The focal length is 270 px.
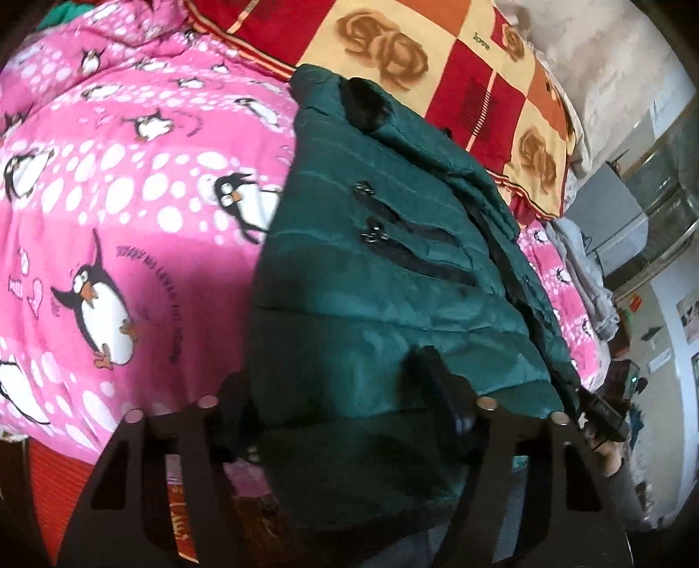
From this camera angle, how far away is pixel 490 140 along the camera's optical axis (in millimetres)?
514

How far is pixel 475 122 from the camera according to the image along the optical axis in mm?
483

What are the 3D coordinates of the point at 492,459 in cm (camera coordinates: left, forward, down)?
(-3.7, 5.0, 4.3)

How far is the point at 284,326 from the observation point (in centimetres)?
10.0

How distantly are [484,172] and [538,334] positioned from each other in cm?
23.6

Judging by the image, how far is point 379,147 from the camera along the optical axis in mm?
238

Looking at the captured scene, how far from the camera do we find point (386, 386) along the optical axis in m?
0.098

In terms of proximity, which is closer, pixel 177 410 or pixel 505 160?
pixel 177 410

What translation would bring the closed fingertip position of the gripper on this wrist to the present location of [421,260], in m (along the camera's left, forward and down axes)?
(-0.048, 0.034, -0.051)

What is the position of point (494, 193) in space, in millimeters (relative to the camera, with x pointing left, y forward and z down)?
(-220, 339, -137)

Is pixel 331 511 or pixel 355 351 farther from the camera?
pixel 355 351

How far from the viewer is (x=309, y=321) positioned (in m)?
0.103

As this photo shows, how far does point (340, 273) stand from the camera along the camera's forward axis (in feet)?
0.389

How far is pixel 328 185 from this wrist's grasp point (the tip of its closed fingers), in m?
0.100

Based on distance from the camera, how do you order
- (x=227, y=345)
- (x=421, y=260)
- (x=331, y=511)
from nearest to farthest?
(x=331, y=511), (x=227, y=345), (x=421, y=260)

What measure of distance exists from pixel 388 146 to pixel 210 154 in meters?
0.179

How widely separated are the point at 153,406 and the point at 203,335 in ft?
0.139

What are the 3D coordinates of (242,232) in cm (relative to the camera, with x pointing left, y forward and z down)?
(5.5, 13.2, -2.8)

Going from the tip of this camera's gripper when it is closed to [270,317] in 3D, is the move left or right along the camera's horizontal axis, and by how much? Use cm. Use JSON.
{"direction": "left", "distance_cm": 3.0}

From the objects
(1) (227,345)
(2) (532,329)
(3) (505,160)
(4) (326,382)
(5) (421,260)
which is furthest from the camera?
(3) (505,160)

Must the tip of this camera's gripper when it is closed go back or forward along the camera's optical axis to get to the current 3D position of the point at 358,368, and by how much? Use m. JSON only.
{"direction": "back", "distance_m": 0.035}

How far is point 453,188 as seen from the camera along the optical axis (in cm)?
30.2

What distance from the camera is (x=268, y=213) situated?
0.149 meters

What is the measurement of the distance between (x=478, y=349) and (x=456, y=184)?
24.9 cm

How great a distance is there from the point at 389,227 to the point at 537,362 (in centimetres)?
13.2

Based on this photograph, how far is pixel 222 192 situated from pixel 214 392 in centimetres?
10.5
